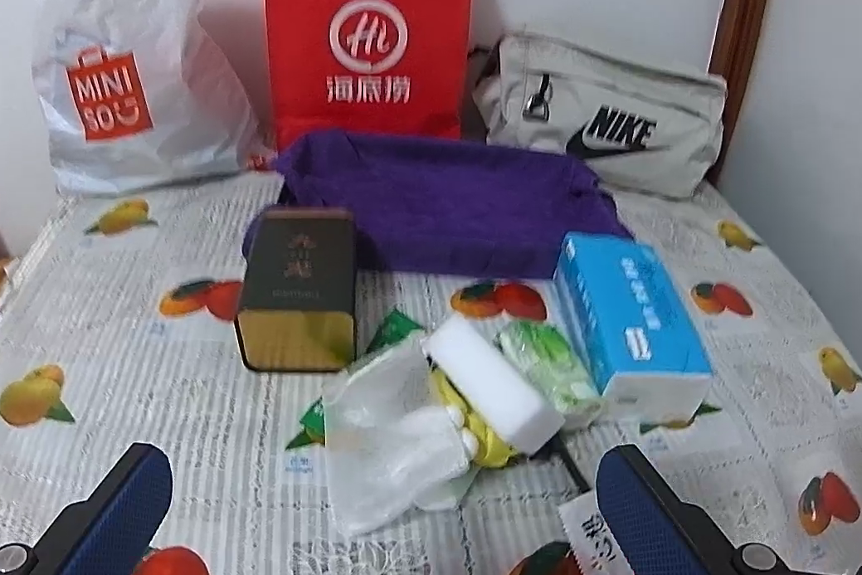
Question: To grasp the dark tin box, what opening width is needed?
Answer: 7.7 cm

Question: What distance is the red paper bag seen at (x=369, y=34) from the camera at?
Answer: 50.6 cm

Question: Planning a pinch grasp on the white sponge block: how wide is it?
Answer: 3.1 cm

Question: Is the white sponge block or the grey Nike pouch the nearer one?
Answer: the white sponge block

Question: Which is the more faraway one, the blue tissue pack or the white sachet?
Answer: the blue tissue pack

